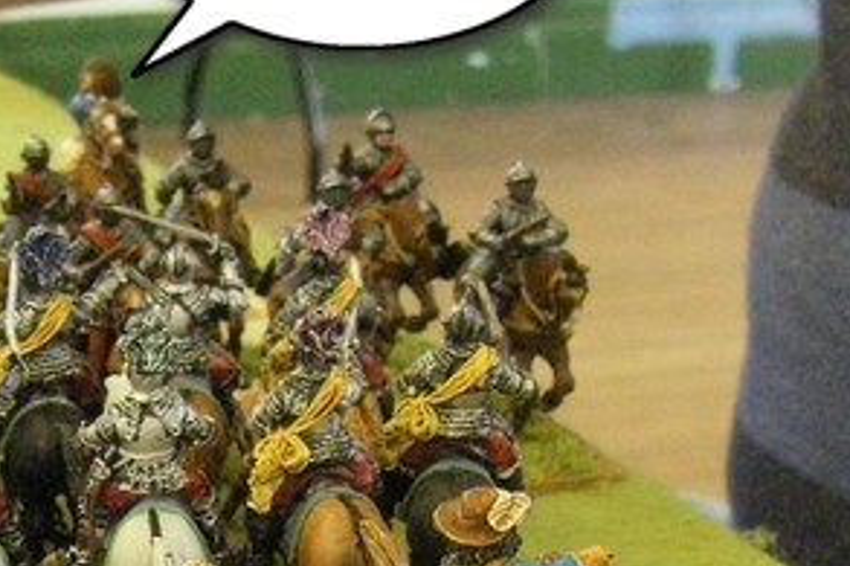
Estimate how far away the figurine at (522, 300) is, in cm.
38.4
